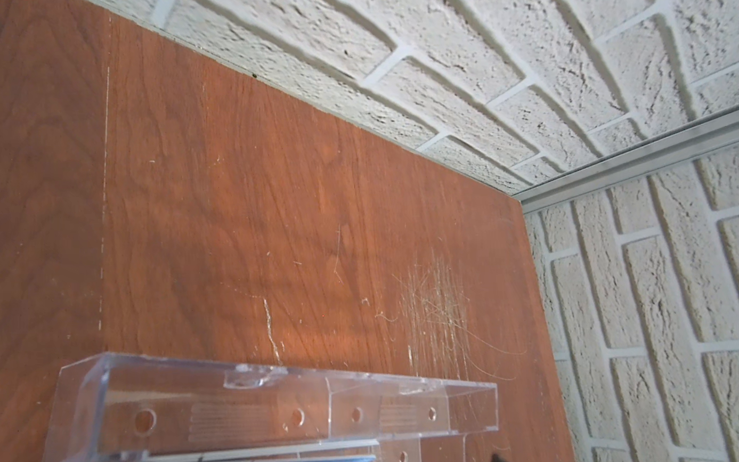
Prompt: Less than 200 millimetres from the camera: is that where the spot at pixel <428, 219> is? Yes or no?
Response: No.

Prompt: Less than 100 millimetres from the camera: is that where the spot at pixel <266, 207> is? Yes or no?
Response: No.

Prompt: Less than 500 millimetres from the camera: is that where the spot at pixel <278, 304> is? Yes or no?
Response: Yes.

